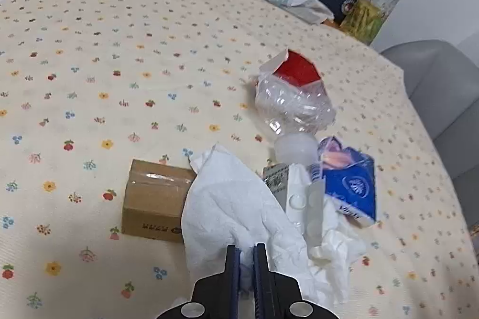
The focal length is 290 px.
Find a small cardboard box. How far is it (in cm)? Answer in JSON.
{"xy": [153, 203], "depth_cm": 13.3}
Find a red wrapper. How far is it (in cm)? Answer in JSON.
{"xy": [297, 66], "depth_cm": 24.0}
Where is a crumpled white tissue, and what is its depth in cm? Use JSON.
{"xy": [229, 213], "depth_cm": 12.7}
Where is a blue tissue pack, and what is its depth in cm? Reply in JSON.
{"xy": [351, 186], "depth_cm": 20.5}
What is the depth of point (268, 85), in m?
0.225
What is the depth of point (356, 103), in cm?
35.5
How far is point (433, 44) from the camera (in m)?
0.592
